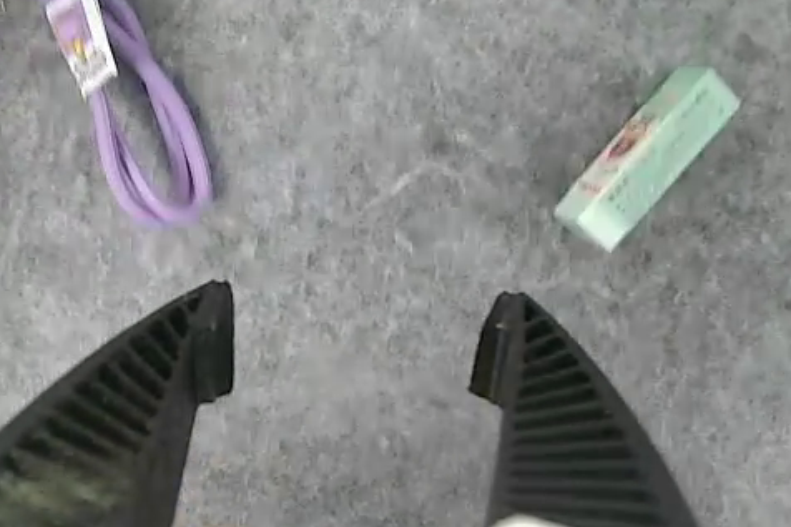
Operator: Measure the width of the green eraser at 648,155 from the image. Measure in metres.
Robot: 0.021 m
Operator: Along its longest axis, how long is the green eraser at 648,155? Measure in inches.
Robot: 2.4 in
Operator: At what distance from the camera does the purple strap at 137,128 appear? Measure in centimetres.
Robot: 24.4 cm
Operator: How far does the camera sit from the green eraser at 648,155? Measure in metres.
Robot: 0.225 m
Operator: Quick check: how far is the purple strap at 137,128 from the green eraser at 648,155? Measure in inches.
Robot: 6.2 in
